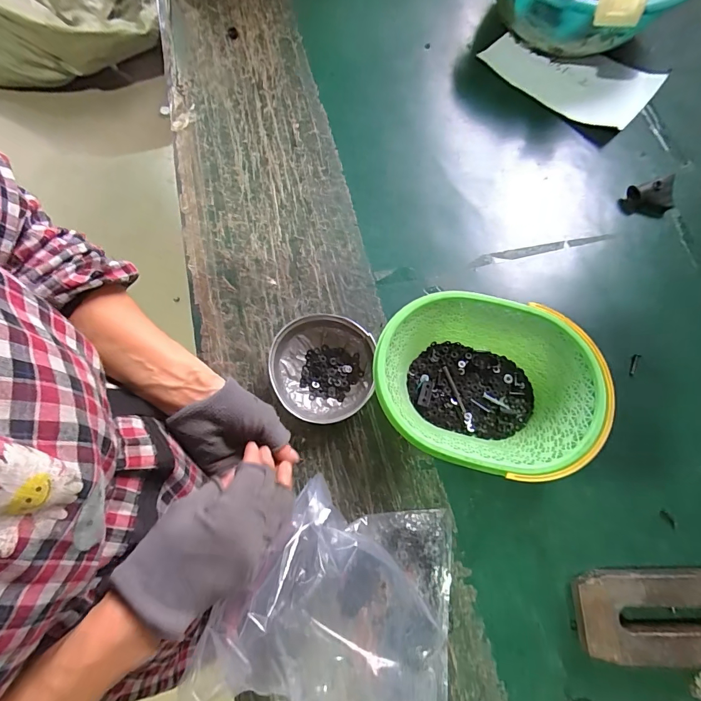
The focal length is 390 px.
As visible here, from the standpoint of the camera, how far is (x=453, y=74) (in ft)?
2.35

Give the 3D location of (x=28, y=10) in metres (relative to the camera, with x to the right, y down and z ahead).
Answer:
(-1.210, -1.277, 1.456)

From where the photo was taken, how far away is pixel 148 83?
173.8 cm

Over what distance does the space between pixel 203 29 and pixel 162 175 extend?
38.14 inches

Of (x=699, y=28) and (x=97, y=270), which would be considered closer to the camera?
(x=97, y=270)

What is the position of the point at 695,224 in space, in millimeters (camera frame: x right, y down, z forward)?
(549, -201, 618)

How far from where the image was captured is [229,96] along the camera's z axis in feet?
2.29

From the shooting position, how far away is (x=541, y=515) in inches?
19.10

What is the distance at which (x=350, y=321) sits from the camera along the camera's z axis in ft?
1.70

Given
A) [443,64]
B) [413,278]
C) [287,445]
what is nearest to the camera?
[287,445]

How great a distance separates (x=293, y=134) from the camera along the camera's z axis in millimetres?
673

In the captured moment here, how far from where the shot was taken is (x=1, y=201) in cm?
27.3

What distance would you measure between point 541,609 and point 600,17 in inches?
33.04

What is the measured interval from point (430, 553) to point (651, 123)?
0.79m

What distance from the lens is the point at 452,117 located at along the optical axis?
685 millimetres

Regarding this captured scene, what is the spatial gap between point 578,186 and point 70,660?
0.81 metres

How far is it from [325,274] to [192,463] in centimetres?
33.3

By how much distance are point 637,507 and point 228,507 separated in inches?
19.68

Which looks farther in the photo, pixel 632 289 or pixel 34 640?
pixel 632 289

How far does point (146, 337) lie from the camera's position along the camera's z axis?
0.36 m

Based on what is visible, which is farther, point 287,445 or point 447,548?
point 447,548

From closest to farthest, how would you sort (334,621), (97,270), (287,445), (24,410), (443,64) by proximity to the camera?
(24,410) < (97,270) < (287,445) < (334,621) < (443,64)

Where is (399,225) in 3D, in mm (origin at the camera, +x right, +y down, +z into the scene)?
(78, -200, 623)
